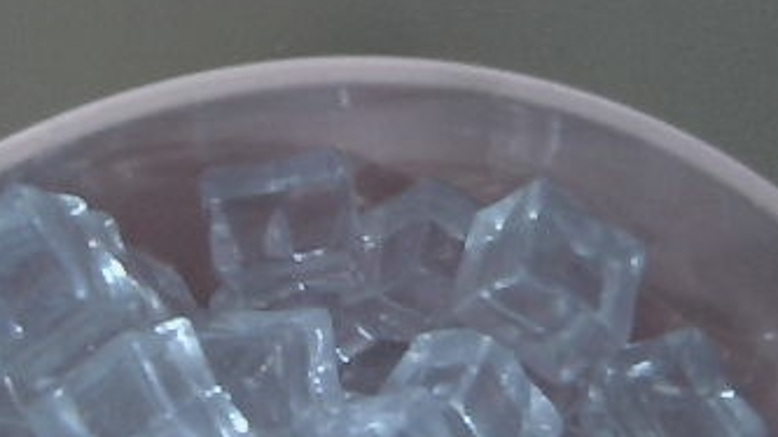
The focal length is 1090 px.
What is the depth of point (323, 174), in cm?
18.7
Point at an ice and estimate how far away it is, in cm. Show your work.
Location: (547, 276)
Edge pixels: (469, 229), (628, 333)
Size in pixels = √((628 − 469)² + (333 − 229)²) = 190 px
Physical size ≈ 3.2 cm
Distance = focal length × physical size ÷ size in pixels = 1090 × 3.2 ÷ 190 = 18.4 cm
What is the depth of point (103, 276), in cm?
15.6
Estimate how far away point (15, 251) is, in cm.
14.5
